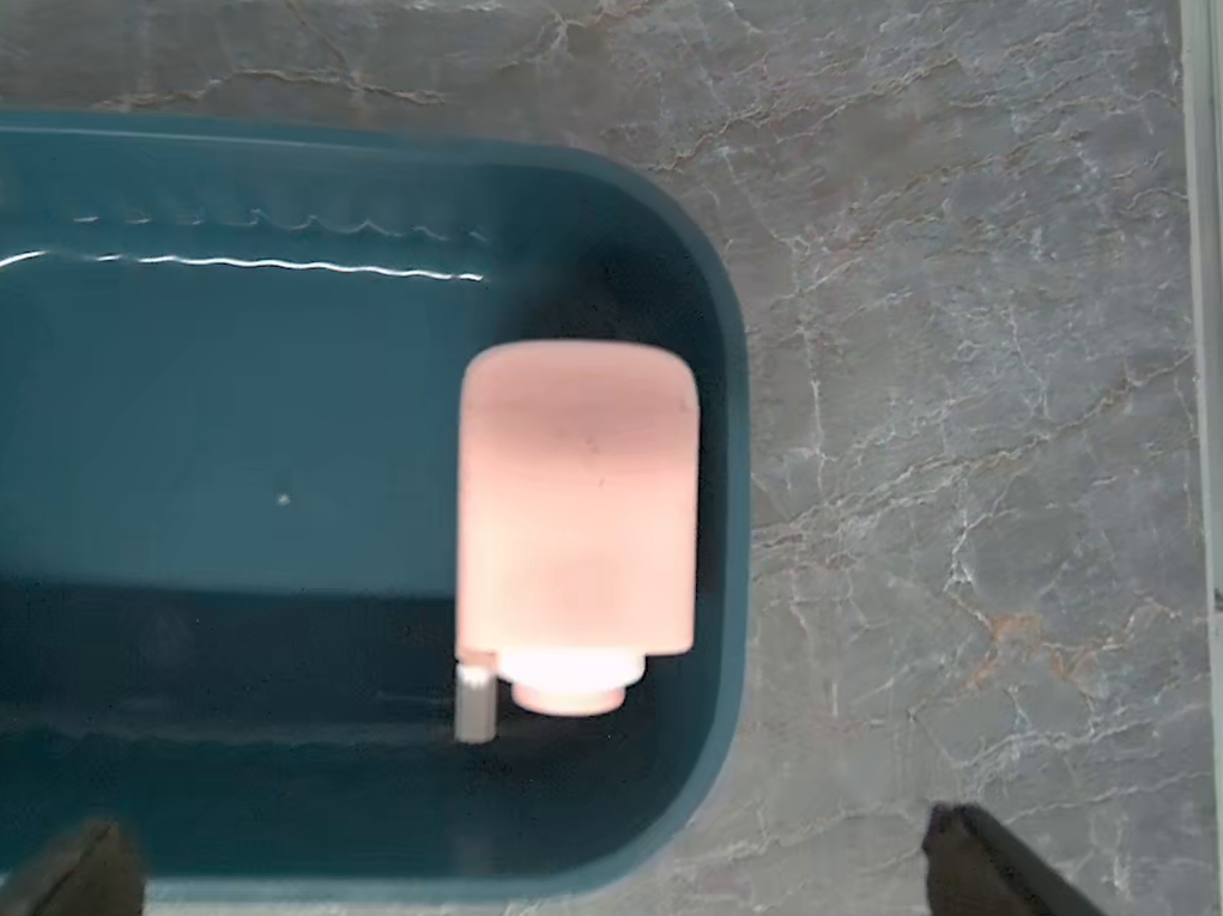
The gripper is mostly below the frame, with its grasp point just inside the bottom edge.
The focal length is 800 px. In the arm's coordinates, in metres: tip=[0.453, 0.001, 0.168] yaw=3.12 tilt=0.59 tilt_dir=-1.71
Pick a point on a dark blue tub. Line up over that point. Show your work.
Dark blue tub: at (56, 501)
Spot straight below the gripper: (488, 662)
Gap right in the picture ≈ -0.132 m
Gap up in the picture ≈ 0.045 m
Picture right, in the arm's axes = (cos(yaw), sin(yaw)) = (cos(3.12), sin(3.12)) = (-1.000, 0.022)
Picture up, in the arm's axes = (-sin(yaw), cos(yaw)) = (-0.022, -1.000)
Move = gap right · picture right + gap up · picture up = -0.132 · (-1.000, 0.022) + 0.045 · (-0.022, -1.000) = (0.131, -0.048) m
Target = tip + move = (0.453, 0.001) + (0.131, -0.048) = (0.584, -0.047) m
Length of the move = √(0.131² + (-0.048)²) = 0.140 m
Lined up to begin with (within 0.02 m)? 0.140 ≥ 0.02, so no
